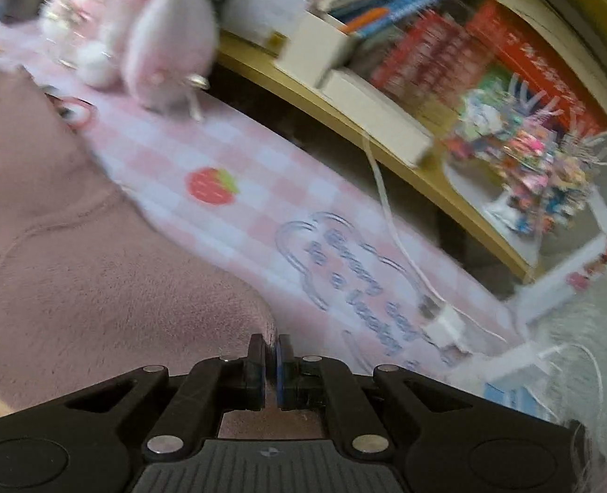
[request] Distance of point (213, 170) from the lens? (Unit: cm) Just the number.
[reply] 26.2
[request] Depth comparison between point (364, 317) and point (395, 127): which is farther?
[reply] point (395, 127)
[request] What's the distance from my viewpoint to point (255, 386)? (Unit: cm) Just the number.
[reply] 8.7
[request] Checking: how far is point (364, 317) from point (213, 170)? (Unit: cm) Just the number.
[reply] 16.0
